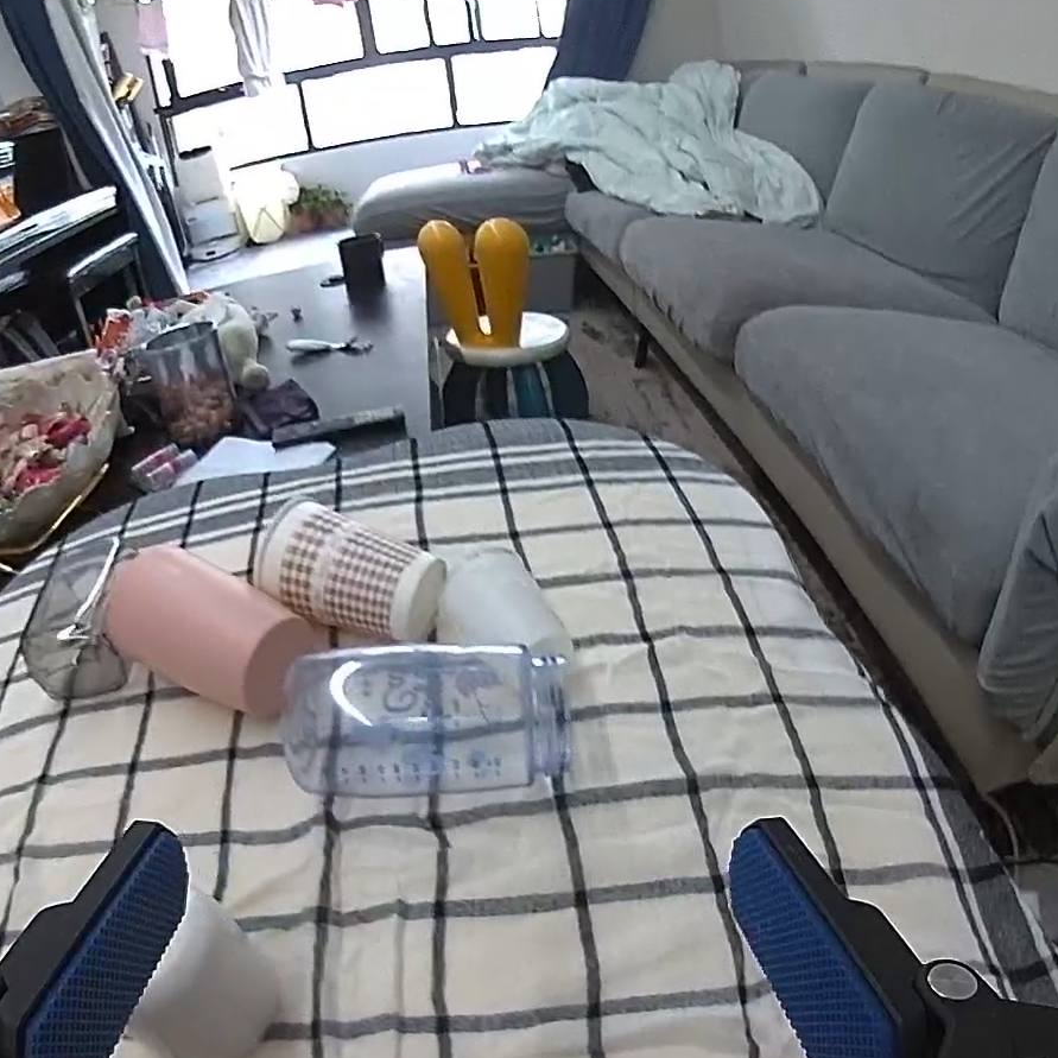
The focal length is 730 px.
farther of the pink cup at (192,622) and the white cup at (211,998): The pink cup.
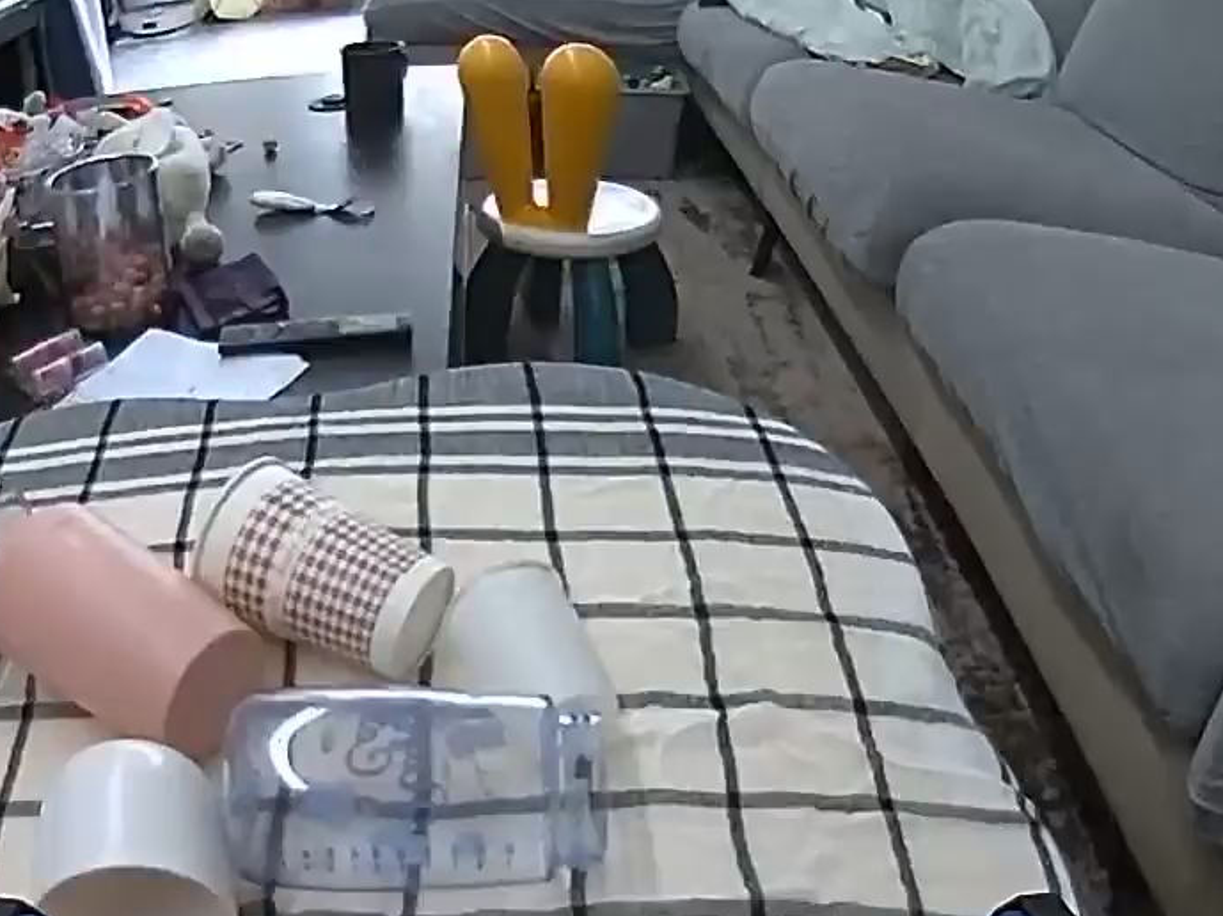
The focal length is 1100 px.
farther of the pink cup at (82,611) and the smooth white cup at (132,876): The pink cup.
